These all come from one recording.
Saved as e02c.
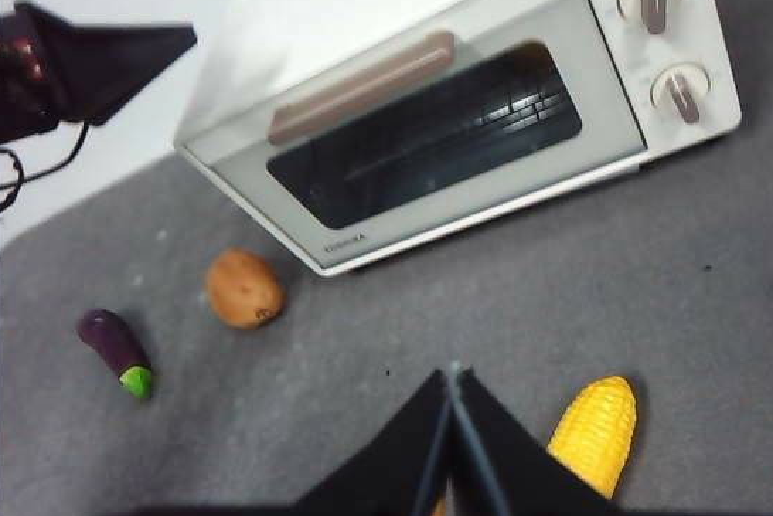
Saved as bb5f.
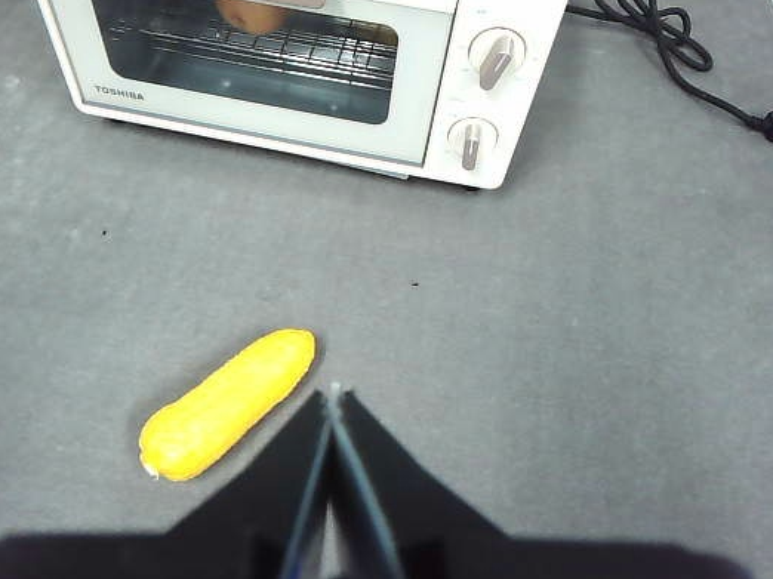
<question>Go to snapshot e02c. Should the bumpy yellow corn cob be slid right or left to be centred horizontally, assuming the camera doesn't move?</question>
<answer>left</answer>
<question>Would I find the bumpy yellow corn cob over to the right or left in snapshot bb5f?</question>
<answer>left</answer>
